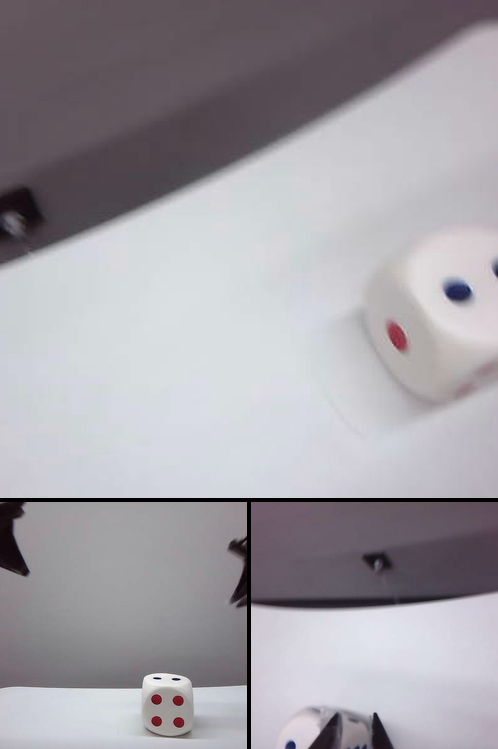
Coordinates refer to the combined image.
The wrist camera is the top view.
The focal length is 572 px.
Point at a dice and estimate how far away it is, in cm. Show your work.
Location: (462, 316)
Opposite edges: (423, 241), (497, 373)
Size in the image = √((497 - 423)² + (373 - 241)²) = 151 px
Actual size ≈ 8.4 cm
Depth = focal length · actual size / size in the image = 572 · 8.4 / 151 = 31.8 cm
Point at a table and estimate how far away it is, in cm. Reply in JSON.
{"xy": [101, 406], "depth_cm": 37.5}
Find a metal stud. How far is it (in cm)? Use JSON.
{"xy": [11, 217], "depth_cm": 86.7}
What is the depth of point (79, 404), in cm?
37.6
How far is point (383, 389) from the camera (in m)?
0.371
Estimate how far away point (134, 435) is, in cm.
36.4
